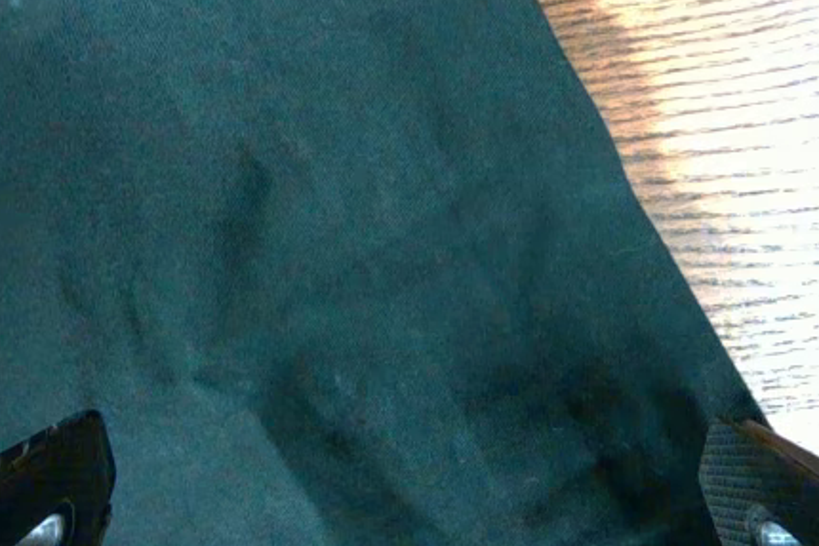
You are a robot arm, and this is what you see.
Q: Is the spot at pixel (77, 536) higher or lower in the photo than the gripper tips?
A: The spot at pixel (77, 536) is lower in the photo.
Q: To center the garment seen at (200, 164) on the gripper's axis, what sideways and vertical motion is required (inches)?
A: Shift 1.7 inches left and 1.2 inches up.
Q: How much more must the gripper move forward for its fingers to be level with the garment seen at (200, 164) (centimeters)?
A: Approximately 4.5 centimeters.
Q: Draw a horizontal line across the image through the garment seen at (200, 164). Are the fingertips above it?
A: No.
